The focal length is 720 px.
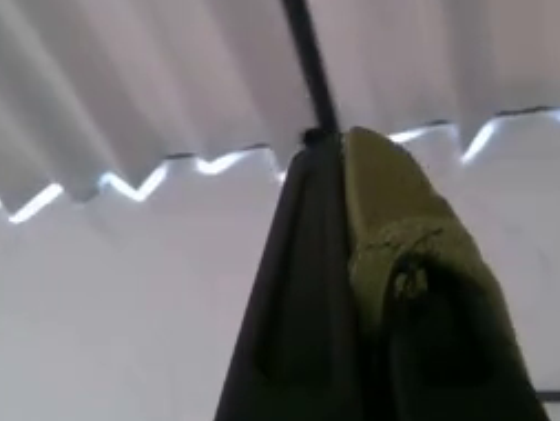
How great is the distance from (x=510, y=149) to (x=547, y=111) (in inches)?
4.82

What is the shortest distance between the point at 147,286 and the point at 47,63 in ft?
1.743

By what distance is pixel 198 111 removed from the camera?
1.668 meters

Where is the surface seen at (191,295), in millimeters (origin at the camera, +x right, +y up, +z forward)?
(-187, -183, 1549)

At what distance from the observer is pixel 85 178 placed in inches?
71.11

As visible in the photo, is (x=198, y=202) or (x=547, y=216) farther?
(x=198, y=202)

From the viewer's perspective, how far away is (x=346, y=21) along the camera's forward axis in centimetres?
141.5

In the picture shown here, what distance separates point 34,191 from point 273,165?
63.4 centimetres

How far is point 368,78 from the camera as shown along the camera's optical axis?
5.030ft

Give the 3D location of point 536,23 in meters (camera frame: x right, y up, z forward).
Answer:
(0.503, 0.365, 1.378)

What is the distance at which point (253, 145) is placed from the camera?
1.738 m

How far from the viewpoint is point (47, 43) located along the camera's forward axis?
4.897 feet

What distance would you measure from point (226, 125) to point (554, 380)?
899 mm

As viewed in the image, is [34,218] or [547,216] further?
[34,218]

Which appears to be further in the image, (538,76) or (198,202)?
(198,202)

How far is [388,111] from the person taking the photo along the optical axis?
1.603 metres

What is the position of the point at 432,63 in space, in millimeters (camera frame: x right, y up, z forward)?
(318, 304, 1468)

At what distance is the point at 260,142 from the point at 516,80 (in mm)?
603

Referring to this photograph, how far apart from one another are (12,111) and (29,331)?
1.621ft

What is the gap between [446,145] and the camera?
160.2 centimetres

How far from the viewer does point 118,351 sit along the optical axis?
151.3 cm
